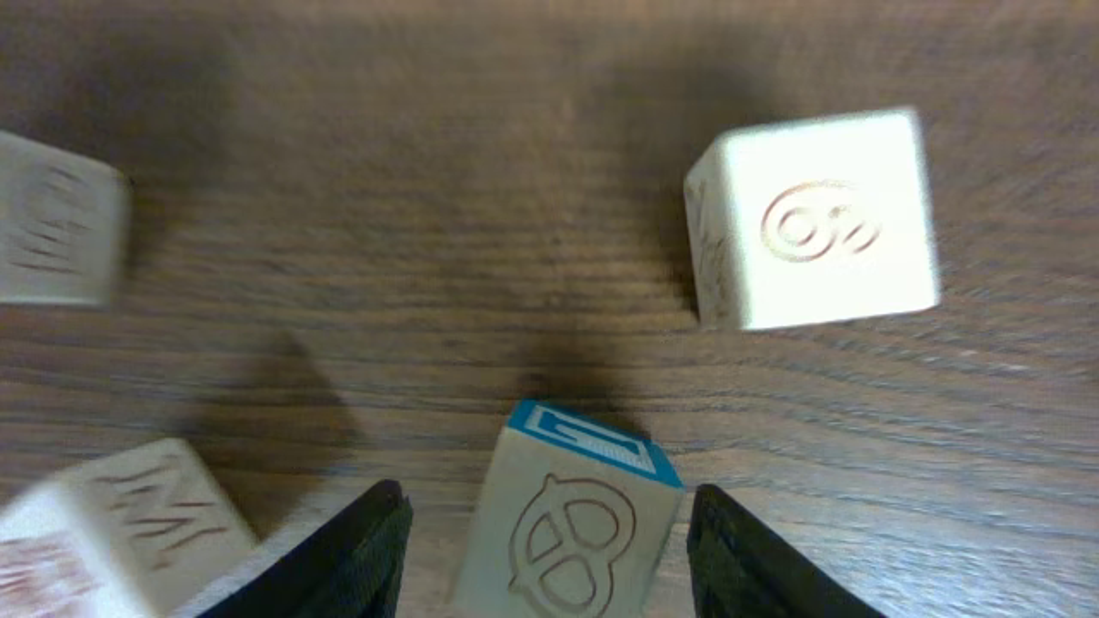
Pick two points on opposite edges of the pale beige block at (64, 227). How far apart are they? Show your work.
True size ≈ 3.1 cm
Endpoints: (64, 151), (64, 302)
Size in the image = 302 − 151 = 151 px
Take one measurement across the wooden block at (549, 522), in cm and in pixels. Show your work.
True size ≈ 2.9 cm
Endpoints: (480, 501), (659, 557)
Size in the image = √((659 − 480)² + (557 − 501)²) = 188 px
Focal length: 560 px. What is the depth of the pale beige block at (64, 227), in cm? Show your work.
Depth = focal length × true size / size in the image = 560 × 3.1 / 151 = 11.5 cm
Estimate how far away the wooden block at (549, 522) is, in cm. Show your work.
Depth = focal length × true size / size in the image = 560 × 2.9 / 188 = 8.6 cm
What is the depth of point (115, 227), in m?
0.12
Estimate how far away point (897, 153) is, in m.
0.09
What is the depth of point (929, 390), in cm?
11.4
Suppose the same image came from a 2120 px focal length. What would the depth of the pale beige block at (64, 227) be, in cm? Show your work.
Depth = focal length × true size / size in the image = 2120 × 3.1 / 151 = 43.5 cm
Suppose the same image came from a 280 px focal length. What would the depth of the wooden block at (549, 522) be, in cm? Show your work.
Depth = focal length × true size / size in the image = 280 × 2.9 / 188 = 4.3 cm
